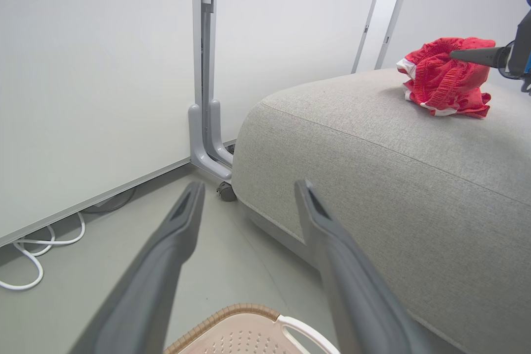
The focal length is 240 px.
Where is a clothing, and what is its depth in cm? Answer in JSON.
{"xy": [446, 81], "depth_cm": 32.7}
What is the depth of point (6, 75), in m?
0.359
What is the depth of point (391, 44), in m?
1.257
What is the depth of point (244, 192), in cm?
52.5
